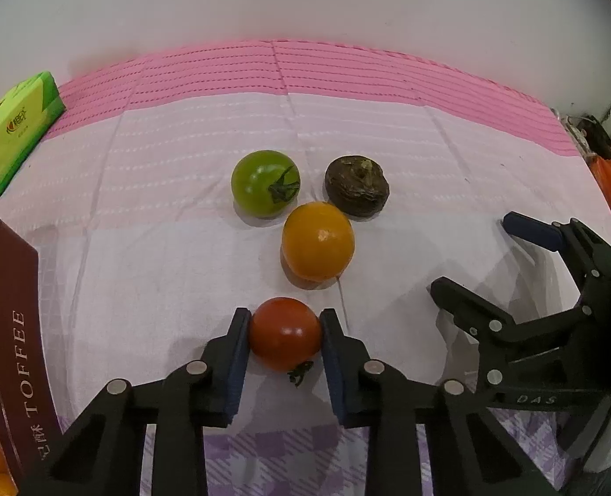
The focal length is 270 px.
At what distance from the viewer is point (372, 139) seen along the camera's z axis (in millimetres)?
200

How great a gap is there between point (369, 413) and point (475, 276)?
0.133 m

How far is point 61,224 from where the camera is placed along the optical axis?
0.433 feet

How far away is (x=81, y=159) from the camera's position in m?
0.159

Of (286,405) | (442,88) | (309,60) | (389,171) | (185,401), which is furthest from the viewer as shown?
(442,88)

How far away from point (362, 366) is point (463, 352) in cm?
9.3

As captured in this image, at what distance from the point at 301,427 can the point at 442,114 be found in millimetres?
305

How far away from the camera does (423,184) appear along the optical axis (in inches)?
7.28

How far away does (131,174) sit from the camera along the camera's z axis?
0.157 meters

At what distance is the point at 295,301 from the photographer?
0.373ft

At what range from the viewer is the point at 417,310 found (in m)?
0.140

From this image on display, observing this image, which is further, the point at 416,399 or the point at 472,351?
the point at 472,351

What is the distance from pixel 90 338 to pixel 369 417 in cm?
13.9

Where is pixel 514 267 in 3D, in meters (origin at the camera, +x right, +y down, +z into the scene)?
(0.163, 0.015, 0.164)

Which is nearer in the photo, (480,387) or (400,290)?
(480,387)

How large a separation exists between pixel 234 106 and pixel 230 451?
0.238 meters

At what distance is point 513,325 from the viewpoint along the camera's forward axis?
0.096m

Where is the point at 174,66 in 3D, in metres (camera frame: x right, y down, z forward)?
(-0.145, -0.208, 0.232)

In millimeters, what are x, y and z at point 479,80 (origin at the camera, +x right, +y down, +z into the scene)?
(304, -283, 327)

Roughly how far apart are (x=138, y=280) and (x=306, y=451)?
0.122 meters

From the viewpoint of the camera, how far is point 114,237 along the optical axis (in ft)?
0.441

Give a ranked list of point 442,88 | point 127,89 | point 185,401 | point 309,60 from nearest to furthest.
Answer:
1. point 185,401
2. point 127,89
3. point 309,60
4. point 442,88

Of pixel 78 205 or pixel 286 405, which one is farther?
pixel 78 205
